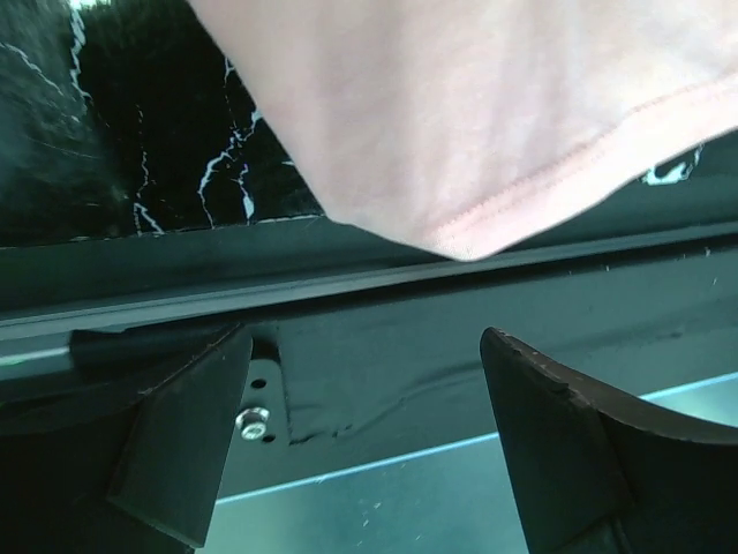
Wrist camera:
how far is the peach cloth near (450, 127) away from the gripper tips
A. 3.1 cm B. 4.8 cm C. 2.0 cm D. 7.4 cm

D

